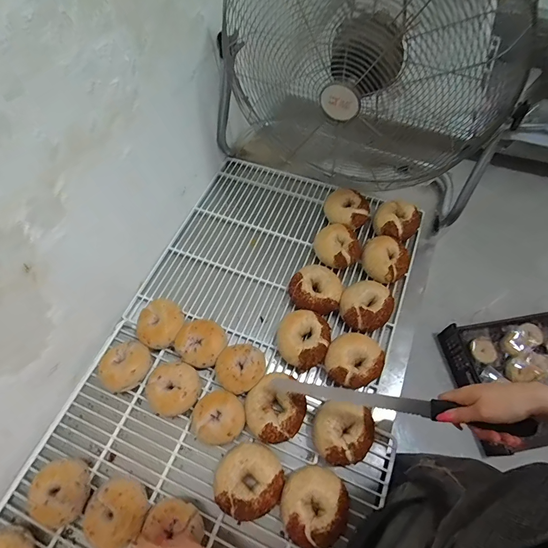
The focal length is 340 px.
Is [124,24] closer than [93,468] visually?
Yes

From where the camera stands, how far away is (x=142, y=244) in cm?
72.5

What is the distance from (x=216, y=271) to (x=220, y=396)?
29.5 cm

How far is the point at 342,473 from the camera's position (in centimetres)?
59.9

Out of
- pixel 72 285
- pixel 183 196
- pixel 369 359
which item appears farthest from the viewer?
pixel 183 196

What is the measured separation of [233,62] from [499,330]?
51.72 inches

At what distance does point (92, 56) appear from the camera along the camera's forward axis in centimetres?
47.1

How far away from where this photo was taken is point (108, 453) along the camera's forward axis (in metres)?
0.624

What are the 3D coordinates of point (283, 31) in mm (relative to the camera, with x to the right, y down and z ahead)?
(16, -408, 577)

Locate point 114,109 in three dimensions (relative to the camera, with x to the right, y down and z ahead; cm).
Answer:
(-25.0, -25.8, 53.9)

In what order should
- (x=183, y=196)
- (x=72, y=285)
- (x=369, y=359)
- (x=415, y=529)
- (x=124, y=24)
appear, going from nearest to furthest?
(x=415, y=529), (x=124, y=24), (x=72, y=285), (x=369, y=359), (x=183, y=196)

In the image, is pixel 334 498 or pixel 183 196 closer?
pixel 334 498

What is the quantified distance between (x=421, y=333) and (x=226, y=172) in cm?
105.1

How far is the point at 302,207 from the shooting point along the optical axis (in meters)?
0.869

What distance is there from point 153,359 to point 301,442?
0.330 metres

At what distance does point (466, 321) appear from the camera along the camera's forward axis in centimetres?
145.9

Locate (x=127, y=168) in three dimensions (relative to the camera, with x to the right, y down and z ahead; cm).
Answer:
(-26.1, -18.8, 61.2)

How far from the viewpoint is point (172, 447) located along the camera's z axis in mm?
626

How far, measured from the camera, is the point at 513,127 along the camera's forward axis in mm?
596

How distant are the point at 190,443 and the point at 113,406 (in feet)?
0.559

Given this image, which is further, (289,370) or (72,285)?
(289,370)

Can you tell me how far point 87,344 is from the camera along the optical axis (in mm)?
678

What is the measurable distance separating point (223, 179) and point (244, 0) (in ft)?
1.363
